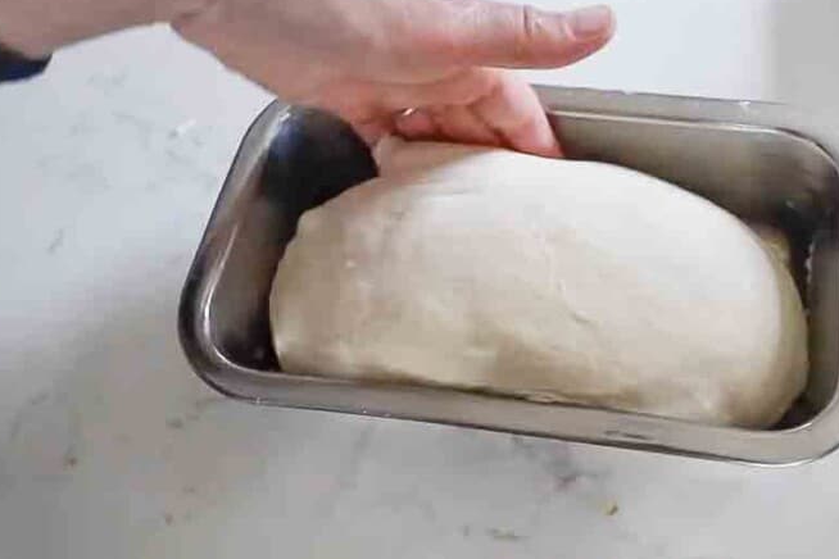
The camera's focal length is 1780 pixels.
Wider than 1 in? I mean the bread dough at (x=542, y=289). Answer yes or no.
Yes

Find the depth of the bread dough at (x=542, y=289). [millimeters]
605 mm

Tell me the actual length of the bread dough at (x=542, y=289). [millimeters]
178 mm

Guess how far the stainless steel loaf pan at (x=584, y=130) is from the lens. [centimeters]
66.4 cm

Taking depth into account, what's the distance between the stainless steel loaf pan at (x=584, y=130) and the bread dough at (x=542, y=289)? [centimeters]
8.4 cm

